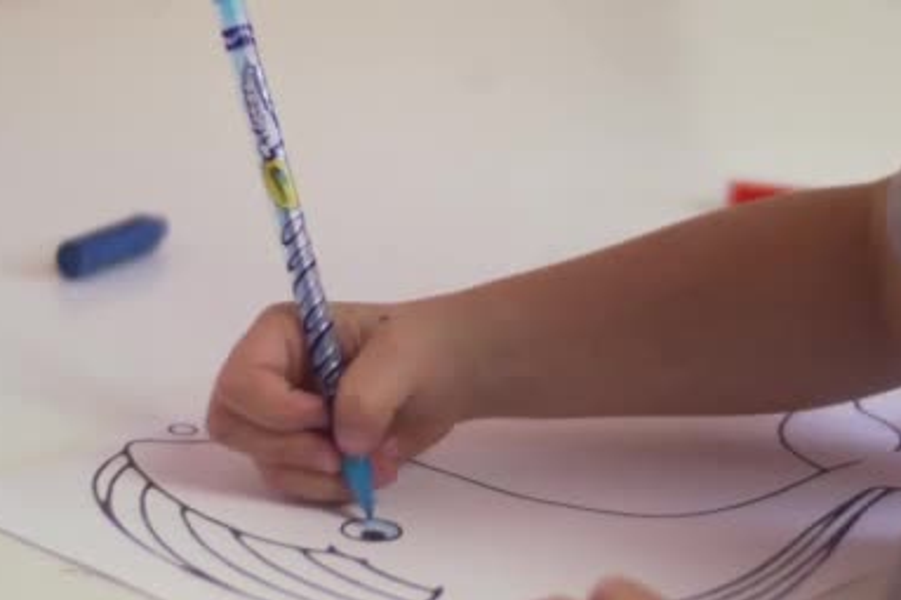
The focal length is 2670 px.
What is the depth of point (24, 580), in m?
0.678
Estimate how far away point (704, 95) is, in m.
1.017
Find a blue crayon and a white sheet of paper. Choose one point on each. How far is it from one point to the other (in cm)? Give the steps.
Blue crayon: at (109, 245), depth ≈ 86.5 cm
White sheet of paper: at (492, 528), depth ≈ 71.6 cm
Difference across the image ≈ 15.3 cm
Depth difference = 86.5 - 71.6 = 14.9 cm
Straight-line distance = √(difference across the image² + depth difference²) = √(15.3² + 14.9²) = 21.4 cm
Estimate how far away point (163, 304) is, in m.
0.845
